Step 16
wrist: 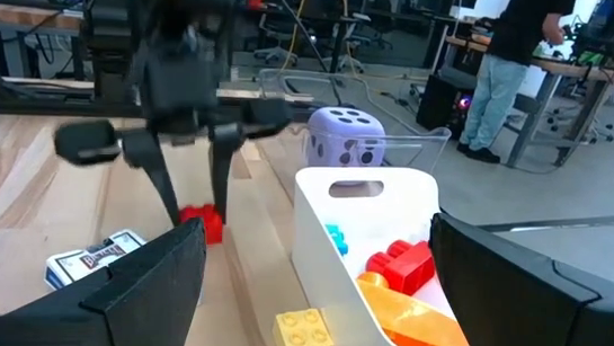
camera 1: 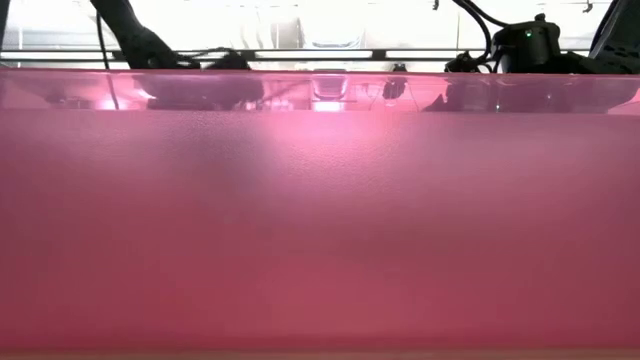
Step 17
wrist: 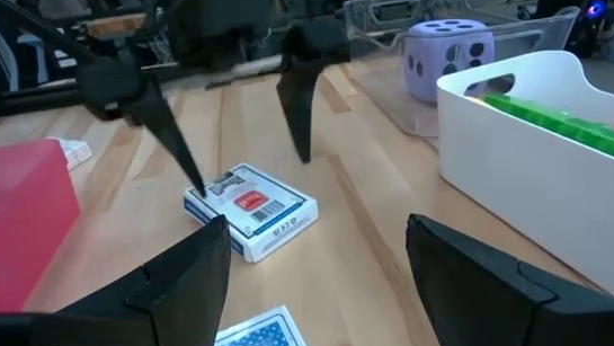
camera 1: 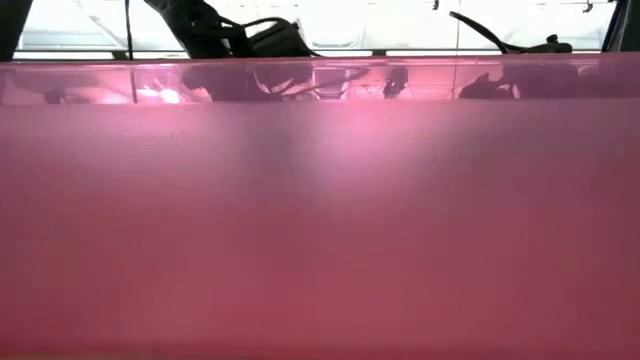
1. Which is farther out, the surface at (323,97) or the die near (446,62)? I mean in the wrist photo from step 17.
The surface at (323,97)
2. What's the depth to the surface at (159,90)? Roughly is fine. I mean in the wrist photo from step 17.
244 millimeters
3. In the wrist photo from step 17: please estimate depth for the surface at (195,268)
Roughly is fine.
75 millimeters
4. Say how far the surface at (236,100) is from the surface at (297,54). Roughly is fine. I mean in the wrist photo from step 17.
263 millimeters
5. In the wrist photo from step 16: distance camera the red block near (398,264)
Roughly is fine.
300 millimeters
